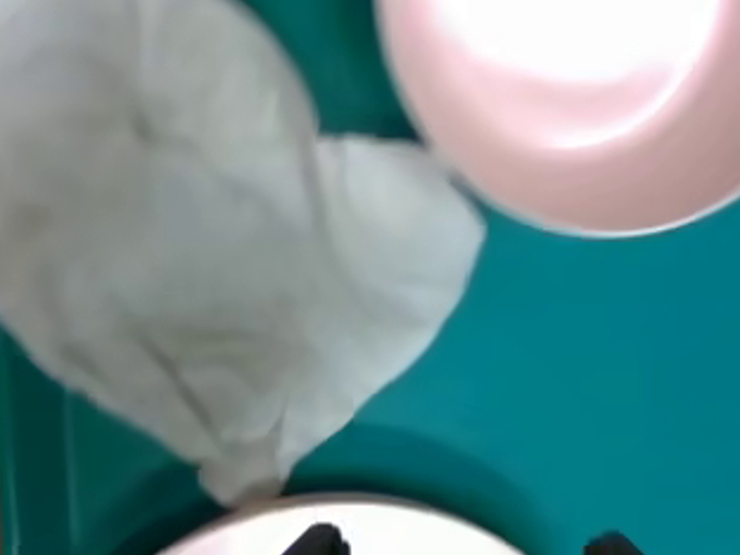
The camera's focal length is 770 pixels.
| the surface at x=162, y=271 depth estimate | 21.9 cm. |
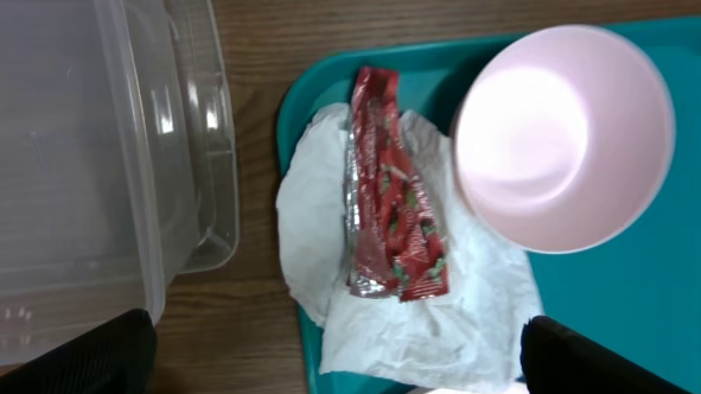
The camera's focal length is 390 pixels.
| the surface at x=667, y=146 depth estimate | 20.9 cm. |
